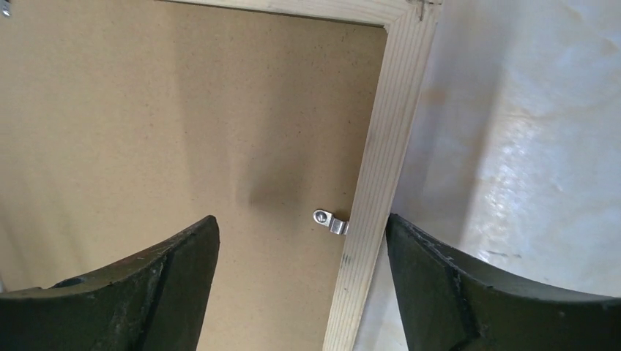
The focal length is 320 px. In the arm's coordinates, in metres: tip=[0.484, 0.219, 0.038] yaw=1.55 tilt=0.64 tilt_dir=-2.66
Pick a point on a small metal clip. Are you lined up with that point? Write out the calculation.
Small metal clip: at (324, 219)
Going straight down, the gripper lands at: (312, 209)
Gap right in the picture ~ 0.006 m
Gap up in the picture ~ -0.004 m
Picture right, in the arm's axes = (cos(yaw), sin(yaw)) = (cos(1.55), sin(1.55)) = (0.021, 1.000)
Picture up, in the arm's axes = (-sin(yaw), cos(yaw)) = (-1.000, 0.021)
Move = gap right * picture right + gap up * picture up = 0.006 * (0.021, 1.000) + (-0.004) * (-1.000, 0.021) = (0.004, 0.006) m
Goal = tip + move = (0.484, 0.219) + (0.004, 0.006) = (0.488, 0.225) m
Distance to move = sqrt(0.004**2 + 0.006**2) = 0.007 m
Lined up (within 0.02 m)? 0.007 < 0.02, so yes
